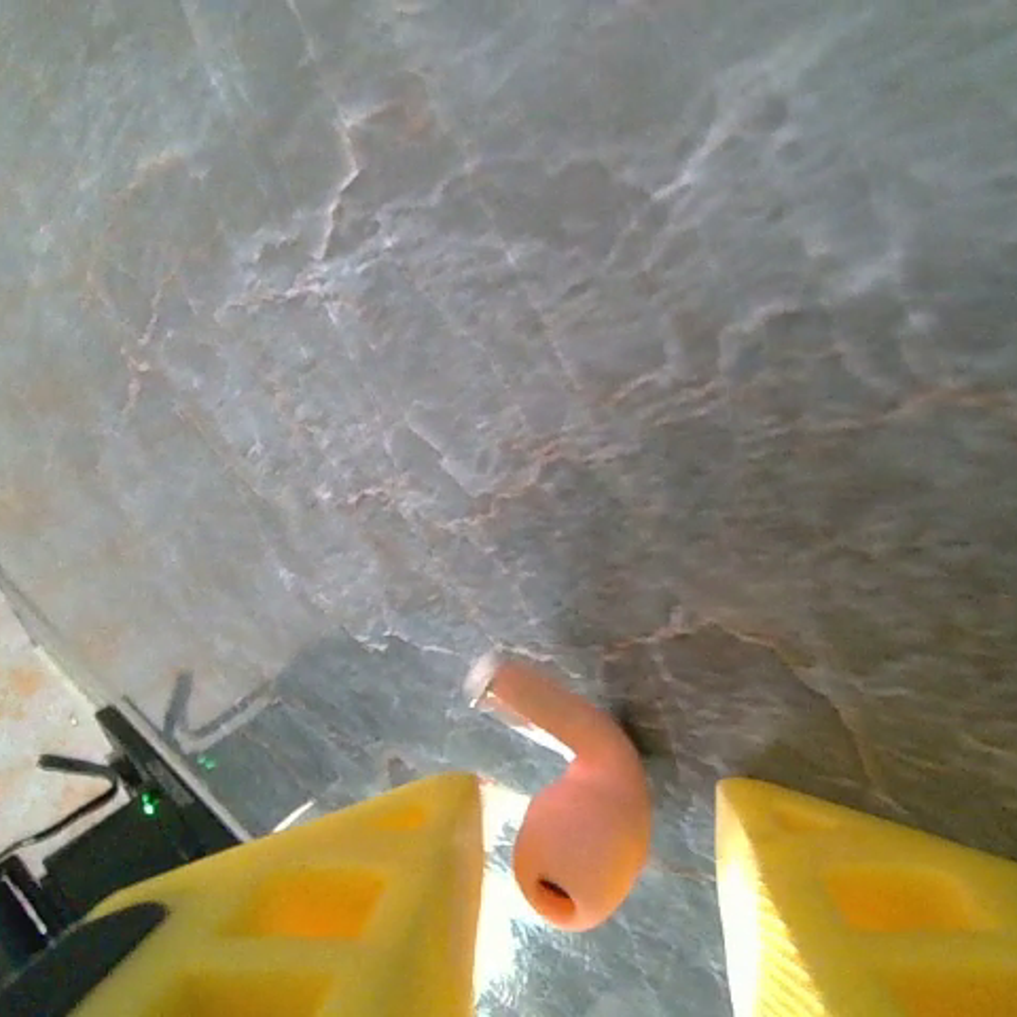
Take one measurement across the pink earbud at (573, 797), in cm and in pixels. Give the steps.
True size ≈ 3.2 cm
Edge pixels: (539, 662), (604, 921)
Size in the image = √((604 − 539)² + (921 − 662)²) = 267 px
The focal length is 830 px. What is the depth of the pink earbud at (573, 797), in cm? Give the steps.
Depth = focal length × true size / size in the image = 830 × 3.2 / 267 = 9.9 cm
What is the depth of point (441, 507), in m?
0.106
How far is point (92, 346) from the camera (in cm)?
17.6
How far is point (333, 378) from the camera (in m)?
0.110
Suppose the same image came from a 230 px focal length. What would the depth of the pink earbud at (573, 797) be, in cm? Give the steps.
Depth = focal length × true size / size in the image = 230 × 3.2 / 267 = 2.8 cm
